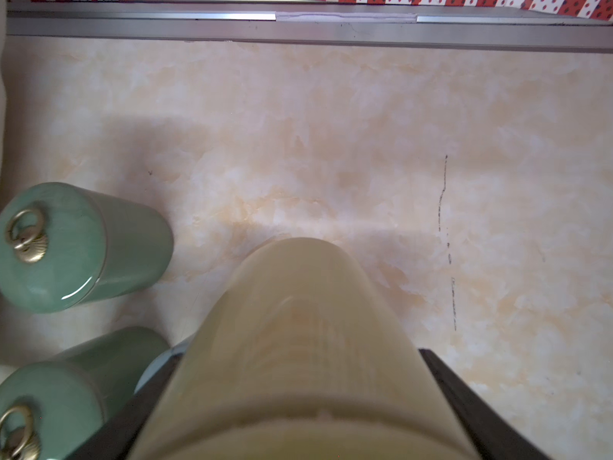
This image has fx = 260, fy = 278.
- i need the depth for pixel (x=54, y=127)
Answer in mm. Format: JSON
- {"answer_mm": 258}
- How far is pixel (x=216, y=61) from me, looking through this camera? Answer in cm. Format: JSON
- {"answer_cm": 26.0}
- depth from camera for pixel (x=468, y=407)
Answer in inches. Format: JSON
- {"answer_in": 2.7}
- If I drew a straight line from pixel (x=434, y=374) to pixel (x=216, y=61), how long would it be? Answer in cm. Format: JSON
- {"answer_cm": 30.1}
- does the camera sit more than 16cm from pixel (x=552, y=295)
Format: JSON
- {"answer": true}
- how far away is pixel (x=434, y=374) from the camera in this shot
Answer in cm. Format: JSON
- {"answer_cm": 8.4}
